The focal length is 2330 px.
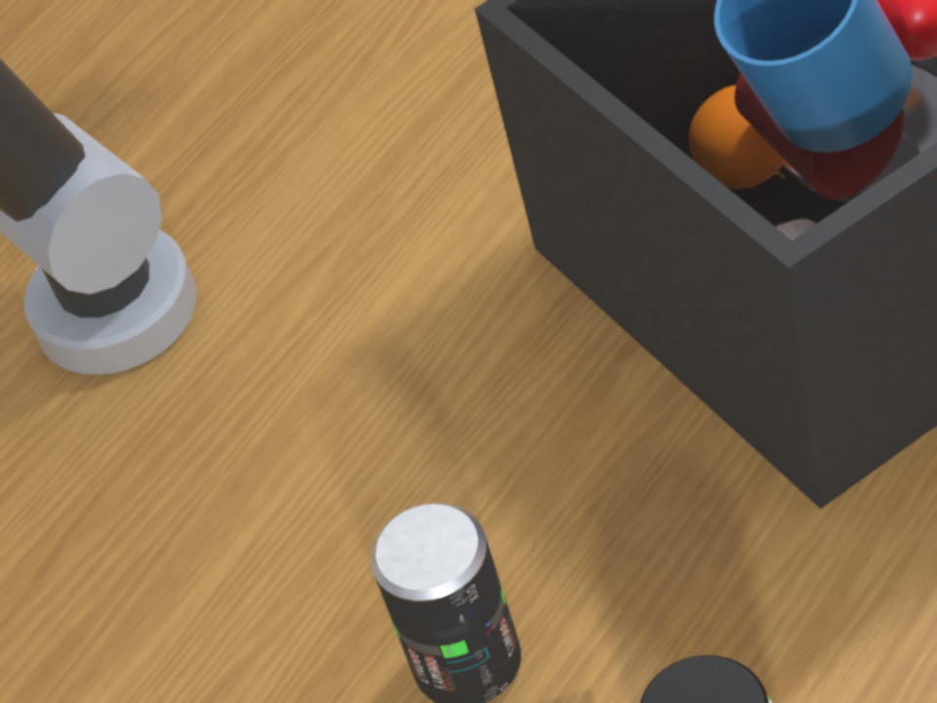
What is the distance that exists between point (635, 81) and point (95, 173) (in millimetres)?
358

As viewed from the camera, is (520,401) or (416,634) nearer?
(416,634)

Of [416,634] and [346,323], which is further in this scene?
[346,323]

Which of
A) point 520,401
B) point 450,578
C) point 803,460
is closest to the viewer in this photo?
point 450,578

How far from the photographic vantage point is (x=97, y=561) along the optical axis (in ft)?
4.908

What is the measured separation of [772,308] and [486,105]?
456 millimetres

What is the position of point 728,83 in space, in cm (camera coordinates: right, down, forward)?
(17.8, -18.3, 159.6)

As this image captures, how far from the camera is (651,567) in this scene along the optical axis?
141.1 cm

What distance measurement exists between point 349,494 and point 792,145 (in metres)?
0.355

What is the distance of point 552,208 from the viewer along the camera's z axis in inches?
59.86

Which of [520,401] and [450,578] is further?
[520,401]

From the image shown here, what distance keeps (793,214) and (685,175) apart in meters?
0.278

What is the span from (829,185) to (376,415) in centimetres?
32.9

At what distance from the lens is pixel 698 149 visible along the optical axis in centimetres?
151.9

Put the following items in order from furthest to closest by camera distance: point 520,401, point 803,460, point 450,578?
point 520,401
point 803,460
point 450,578

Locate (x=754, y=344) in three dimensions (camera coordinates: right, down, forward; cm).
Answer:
(16.6, -0.4, 135.3)

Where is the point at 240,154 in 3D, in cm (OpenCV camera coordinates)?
(-16.8, -14.5, 171.7)

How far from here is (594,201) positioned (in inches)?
56.94

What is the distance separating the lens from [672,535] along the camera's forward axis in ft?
4.668

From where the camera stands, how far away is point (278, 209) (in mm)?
1672

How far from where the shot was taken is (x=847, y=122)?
53.66 inches

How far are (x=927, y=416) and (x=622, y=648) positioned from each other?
238mm

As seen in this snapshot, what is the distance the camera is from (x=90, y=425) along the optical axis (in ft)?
5.161
